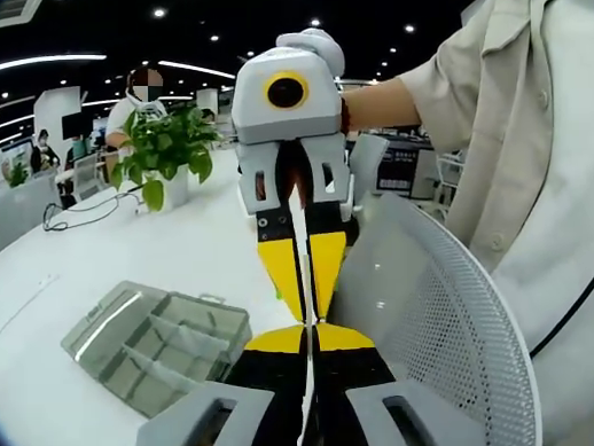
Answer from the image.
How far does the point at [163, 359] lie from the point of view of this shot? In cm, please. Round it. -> 22 cm
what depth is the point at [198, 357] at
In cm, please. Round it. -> 23 cm
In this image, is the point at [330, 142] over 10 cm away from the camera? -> Yes
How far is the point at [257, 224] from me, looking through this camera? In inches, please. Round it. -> 6 in
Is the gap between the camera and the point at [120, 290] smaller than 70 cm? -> Yes
